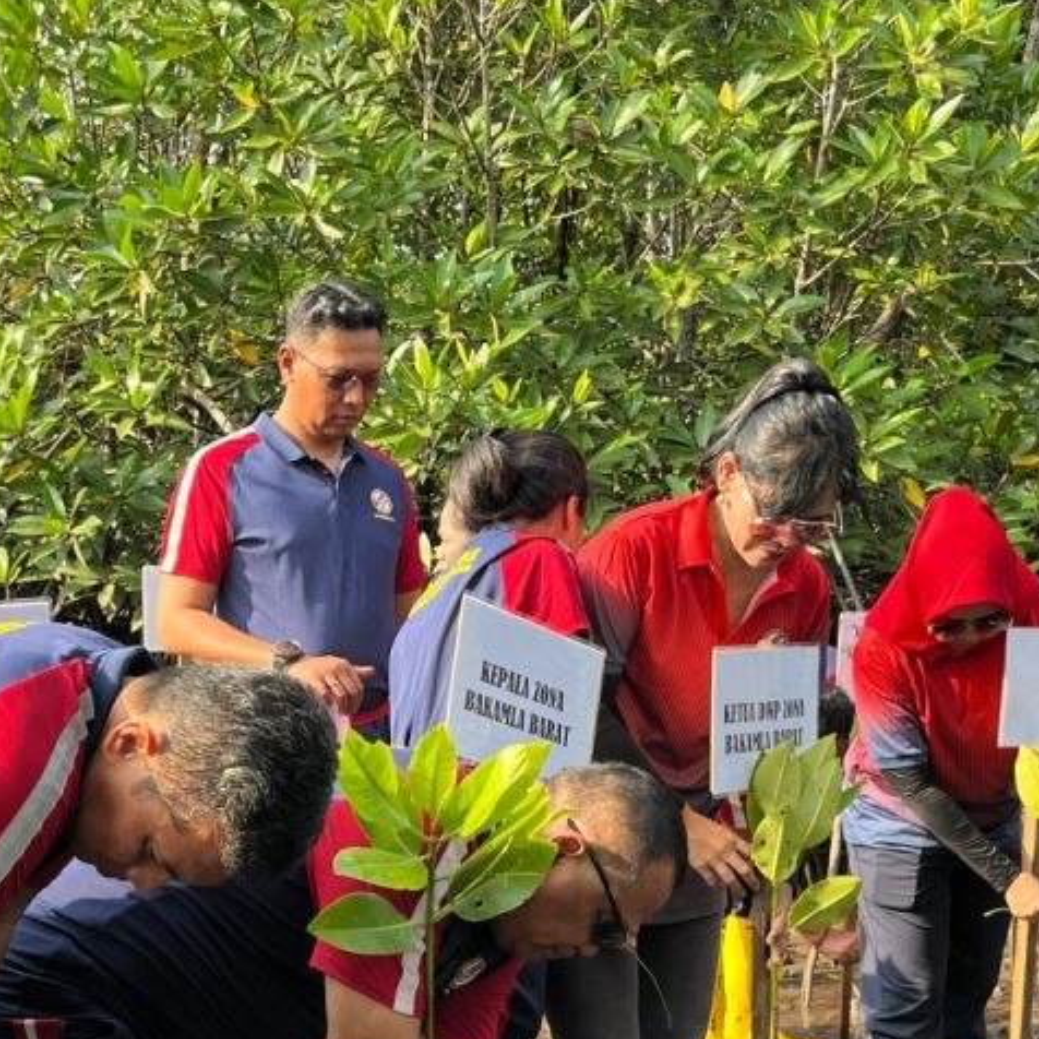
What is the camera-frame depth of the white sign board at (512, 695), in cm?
304.3
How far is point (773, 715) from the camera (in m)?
3.611
